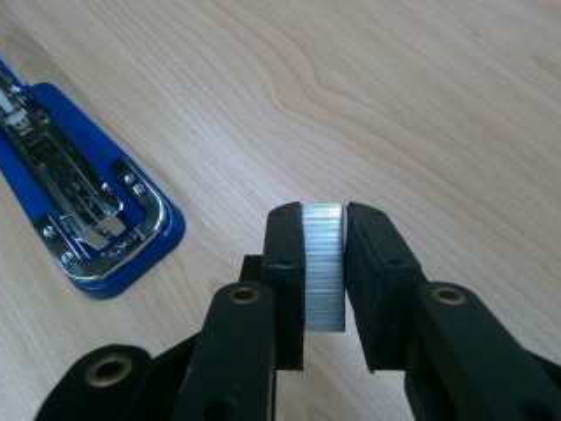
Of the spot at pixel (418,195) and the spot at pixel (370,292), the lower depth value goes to the spot at pixel (370,292).
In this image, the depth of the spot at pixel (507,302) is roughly 6.4 in.
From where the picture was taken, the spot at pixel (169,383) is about 2.5 in away.
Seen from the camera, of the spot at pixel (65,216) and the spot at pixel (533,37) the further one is the spot at pixel (533,37).
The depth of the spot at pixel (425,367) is 2.7 in.
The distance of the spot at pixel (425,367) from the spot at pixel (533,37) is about 9.4 in.
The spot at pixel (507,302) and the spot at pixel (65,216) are 7.8 in apart.
